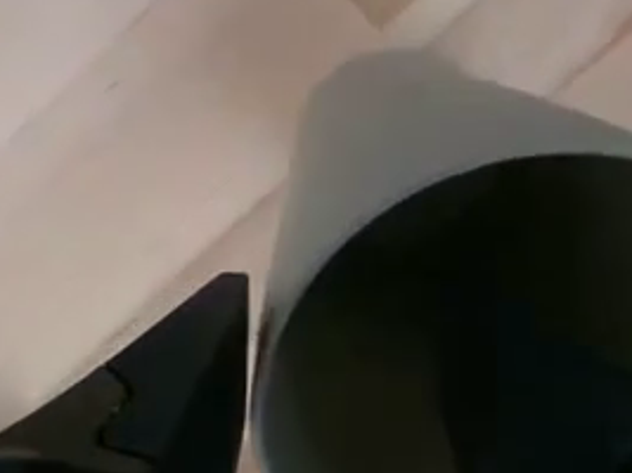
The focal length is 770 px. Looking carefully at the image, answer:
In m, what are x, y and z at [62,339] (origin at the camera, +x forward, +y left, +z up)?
(0.239, 0.080, -0.032)

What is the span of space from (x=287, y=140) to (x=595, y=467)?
0.16 metres

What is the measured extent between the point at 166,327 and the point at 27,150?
0.504 ft

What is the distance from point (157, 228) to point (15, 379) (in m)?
0.07

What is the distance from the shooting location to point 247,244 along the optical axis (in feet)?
0.76

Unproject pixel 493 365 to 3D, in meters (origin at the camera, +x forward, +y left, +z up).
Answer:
(0.086, -0.019, -0.014)

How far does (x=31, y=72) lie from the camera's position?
0.686ft

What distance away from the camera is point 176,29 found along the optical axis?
207mm

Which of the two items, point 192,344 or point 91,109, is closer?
point 192,344

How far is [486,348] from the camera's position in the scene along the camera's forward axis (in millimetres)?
87

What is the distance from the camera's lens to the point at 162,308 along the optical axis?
23.8 centimetres

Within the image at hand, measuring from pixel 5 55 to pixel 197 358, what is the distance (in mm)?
164

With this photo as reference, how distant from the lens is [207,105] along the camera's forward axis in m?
0.21

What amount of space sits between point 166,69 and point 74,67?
2.6 cm

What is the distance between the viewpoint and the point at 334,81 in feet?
0.70

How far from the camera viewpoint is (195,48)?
0.21m

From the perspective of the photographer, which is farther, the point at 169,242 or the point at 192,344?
the point at 169,242

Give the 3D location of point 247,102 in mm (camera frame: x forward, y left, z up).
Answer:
(216, 20, 38)

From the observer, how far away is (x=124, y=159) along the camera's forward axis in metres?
0.22

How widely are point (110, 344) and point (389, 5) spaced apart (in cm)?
13.3
